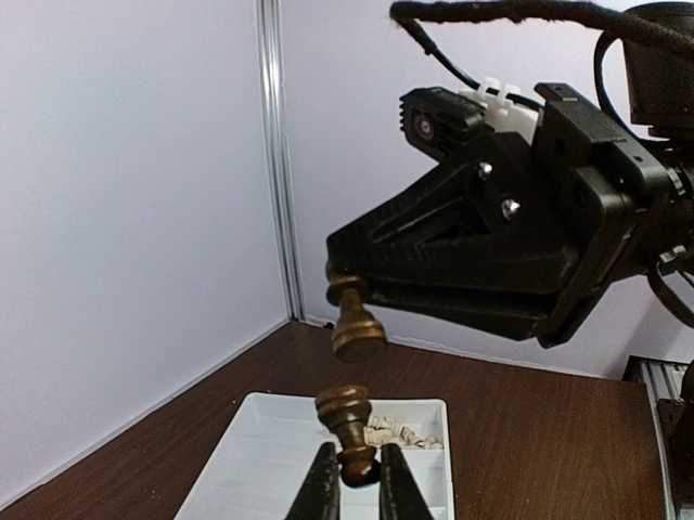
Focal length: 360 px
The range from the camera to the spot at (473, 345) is 65.0 centimetres.
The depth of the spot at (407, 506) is 6.3 centimetres.
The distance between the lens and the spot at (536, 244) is 9.8 centimetres.
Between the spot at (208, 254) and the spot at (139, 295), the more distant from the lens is the spot at (208, 254).
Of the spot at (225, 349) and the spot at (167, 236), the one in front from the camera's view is the spot at (167, 236).
